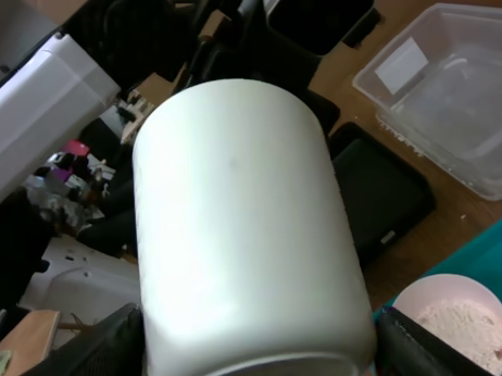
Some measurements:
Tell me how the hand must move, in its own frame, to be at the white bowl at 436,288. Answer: Right by 19.4 cm, down by 18.2 cm and forward by 23.6 cm
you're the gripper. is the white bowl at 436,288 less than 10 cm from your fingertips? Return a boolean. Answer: False
